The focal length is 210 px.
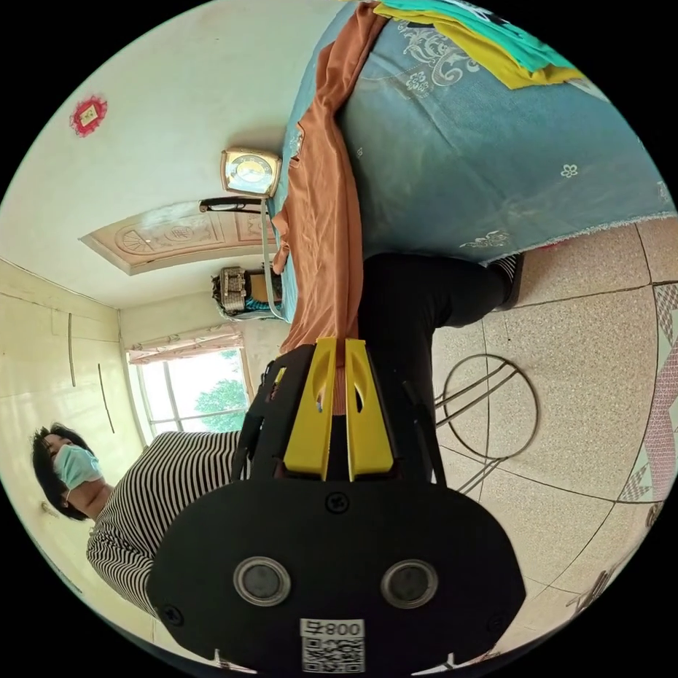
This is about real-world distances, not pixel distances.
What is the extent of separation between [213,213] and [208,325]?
2.034m

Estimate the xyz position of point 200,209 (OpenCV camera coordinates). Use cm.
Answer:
(-105.2, -99.7, 118.7)

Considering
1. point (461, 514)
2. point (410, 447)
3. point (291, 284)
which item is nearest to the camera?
point (461, 514)

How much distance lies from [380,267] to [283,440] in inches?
12.42

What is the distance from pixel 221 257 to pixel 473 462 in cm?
283.9

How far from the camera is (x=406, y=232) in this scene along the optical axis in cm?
29.0

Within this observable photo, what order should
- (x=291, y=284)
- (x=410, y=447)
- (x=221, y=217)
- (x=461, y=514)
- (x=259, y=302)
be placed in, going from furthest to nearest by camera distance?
(x=259, y=302) > (x=221, y=217) > (x=291, y=284) > (x=410, y=447) > (x=461, y=514)

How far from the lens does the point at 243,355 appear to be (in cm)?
311.9

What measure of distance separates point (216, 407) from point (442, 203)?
3.931m

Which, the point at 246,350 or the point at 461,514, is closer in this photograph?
the point at 461,514

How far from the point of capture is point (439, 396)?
936 mm

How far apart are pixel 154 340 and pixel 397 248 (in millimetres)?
3811

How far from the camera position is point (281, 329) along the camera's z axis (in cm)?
332.3

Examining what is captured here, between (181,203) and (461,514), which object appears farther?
(181,203)

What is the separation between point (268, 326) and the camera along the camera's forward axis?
3.238 meters

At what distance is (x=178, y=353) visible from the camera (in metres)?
2.703

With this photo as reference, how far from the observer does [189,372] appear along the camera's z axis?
2915 millimetres

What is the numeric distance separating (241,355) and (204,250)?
5.686 ft

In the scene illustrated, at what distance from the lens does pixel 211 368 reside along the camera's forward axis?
9.934 ft

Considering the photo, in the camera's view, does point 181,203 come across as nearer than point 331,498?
No

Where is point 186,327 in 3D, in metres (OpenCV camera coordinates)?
(-2.454, -0.204, 2.795)

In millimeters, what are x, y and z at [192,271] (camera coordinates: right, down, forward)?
(-1867, -874, 2159)

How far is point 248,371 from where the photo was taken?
314.9 cm
